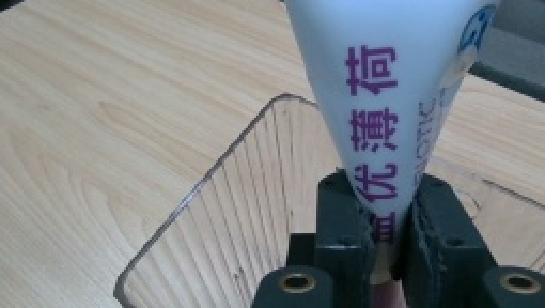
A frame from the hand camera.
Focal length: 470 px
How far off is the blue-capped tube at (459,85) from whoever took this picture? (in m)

This photo doesn't show any blue-capped tube.

